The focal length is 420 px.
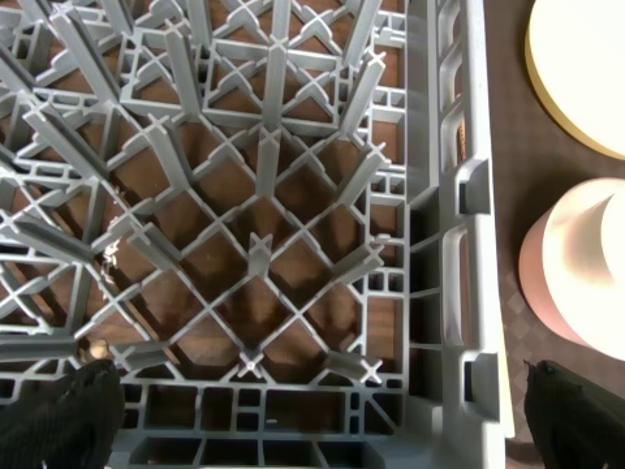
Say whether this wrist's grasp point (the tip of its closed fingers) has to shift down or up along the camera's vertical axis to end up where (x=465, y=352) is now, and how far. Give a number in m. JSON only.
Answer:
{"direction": "down", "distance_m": 0.023}

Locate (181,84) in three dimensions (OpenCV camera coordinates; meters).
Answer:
(-0.077, -0.089, 0.251)

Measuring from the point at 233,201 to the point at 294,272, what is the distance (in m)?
0.063

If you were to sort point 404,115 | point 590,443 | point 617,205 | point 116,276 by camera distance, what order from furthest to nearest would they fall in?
point 404,115 > point 116,276 > point 617,205 > point 590,443

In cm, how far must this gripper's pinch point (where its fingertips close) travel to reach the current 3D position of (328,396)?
17.9

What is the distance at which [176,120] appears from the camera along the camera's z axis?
0.284 metres

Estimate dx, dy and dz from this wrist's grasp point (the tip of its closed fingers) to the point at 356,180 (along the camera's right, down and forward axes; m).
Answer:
(0.024, -0.064, 0.145)

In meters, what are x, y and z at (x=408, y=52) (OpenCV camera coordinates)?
(0.072, -0.138, 0.318)

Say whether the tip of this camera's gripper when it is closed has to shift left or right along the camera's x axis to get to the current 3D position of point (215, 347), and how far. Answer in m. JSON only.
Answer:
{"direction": "left", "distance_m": 0.061}

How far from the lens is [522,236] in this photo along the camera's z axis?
0.310 metres

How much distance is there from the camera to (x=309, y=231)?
0.284 m

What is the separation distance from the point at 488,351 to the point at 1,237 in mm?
273

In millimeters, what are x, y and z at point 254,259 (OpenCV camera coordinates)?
(-33, 15, 244)

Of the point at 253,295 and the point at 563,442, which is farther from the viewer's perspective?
the point at 253,295

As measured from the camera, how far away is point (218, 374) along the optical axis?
0.258 m

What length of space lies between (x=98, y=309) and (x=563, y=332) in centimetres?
29.9

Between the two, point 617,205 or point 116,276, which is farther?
point 116,276

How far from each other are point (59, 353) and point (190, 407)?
7.8 cm

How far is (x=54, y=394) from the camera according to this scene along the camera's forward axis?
8.0 cm

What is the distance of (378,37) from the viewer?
0.320 meters

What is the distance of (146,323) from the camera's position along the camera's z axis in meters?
0.260

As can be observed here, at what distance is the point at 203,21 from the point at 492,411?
281 millimetres

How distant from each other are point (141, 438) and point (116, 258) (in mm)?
108

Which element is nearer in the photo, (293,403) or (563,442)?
(563,442)

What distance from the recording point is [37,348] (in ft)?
0.706

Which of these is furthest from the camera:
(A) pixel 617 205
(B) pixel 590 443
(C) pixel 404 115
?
(C) pixel 404 115

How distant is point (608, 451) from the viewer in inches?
2.63
